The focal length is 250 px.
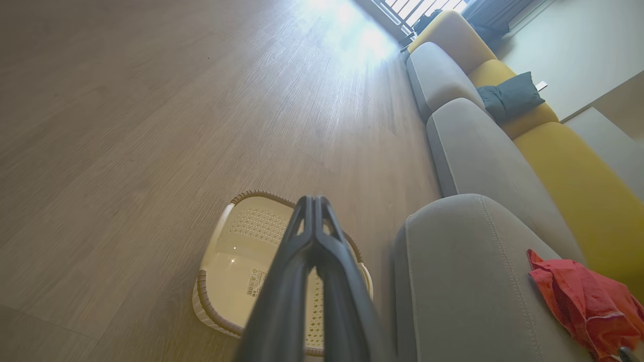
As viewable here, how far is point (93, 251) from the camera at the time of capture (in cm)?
38.1

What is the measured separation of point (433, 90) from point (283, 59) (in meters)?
1.201

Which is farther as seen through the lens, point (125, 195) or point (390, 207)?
point (390, 207)

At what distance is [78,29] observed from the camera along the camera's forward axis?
574mm

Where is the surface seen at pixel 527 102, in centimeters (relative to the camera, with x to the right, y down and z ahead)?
(139.8, -47.9, 161.8)

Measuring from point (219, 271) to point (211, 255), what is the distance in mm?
146

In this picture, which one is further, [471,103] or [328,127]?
[471,103]

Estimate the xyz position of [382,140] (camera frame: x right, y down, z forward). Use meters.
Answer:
(0.304, -0.166, 1.221)

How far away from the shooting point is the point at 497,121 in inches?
68.16

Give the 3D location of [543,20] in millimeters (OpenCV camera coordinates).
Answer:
(2197, -1512, 2295)

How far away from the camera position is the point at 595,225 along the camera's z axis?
3.556 ft

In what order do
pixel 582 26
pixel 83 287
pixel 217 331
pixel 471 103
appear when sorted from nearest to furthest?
pixel 83 287 < pixel 217 331 < pixel 471 103 < pixel 582 26

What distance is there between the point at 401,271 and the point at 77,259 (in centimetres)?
69.3

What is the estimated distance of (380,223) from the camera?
85.6 cm

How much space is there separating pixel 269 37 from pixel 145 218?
3.220ft

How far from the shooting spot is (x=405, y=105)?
1.753m

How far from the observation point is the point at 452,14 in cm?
231.7

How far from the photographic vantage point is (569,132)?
4.767ft

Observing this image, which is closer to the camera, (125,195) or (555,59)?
(125,195)

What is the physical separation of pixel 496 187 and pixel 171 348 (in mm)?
1187

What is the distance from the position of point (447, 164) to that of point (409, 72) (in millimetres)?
1358

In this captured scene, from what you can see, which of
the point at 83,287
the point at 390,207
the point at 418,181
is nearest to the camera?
the point at 83,287

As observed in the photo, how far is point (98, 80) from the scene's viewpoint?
538mm
